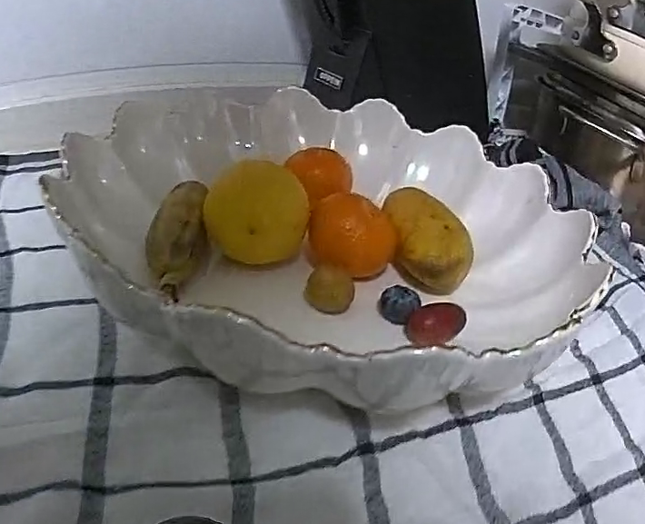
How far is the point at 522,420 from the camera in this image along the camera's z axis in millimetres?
248

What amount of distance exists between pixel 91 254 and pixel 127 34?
0.350 metres

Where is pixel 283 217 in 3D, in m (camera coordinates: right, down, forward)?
(-0.018, -0.022, 0.279)

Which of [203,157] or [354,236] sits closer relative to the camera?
[354,236]

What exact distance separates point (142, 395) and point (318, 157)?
0.659 ft

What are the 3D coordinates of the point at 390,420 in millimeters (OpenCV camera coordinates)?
(30, 66, 233)

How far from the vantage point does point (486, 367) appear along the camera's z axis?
0.610 ft

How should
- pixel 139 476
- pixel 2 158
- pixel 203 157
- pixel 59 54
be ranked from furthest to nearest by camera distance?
pixel 59 54
pixel 2 158
pixel 203 157
pixel 139 476

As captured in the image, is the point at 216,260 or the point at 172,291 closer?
the point at 172,291

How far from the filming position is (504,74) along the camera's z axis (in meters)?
0.543

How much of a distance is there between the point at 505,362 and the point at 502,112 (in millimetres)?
447

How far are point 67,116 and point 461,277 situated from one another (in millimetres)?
357

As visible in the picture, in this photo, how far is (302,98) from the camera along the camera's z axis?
39.8cm

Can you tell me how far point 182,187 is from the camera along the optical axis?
31.6cm

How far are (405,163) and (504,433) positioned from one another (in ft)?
0.672

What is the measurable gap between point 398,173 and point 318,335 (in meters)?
0.164

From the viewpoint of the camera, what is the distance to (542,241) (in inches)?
12.21

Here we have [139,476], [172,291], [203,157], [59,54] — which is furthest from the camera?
[59,54]

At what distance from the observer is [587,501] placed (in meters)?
0.213

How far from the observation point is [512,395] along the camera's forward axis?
0.263 meters

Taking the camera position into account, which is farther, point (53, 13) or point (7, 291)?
point (53, 13)

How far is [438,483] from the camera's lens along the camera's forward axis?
0.682ft

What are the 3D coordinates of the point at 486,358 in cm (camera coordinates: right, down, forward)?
(5.6, 2.9, 18.3)
